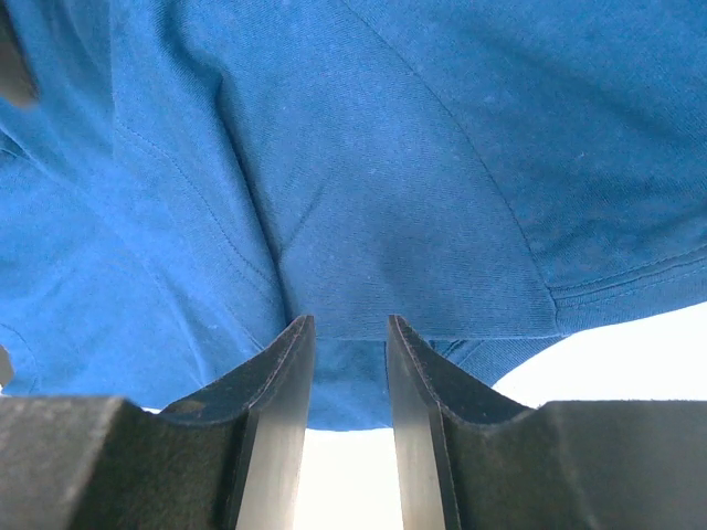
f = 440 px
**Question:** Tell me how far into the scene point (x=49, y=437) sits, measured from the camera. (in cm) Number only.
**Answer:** 3.2

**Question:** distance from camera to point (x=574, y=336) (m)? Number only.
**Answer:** 0.176

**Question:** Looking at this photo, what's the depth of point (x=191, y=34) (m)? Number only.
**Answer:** 0.172

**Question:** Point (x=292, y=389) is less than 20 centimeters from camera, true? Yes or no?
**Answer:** Yes

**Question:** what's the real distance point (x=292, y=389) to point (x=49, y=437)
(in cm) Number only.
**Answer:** 6.7

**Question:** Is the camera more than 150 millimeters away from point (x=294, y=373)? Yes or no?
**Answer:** No

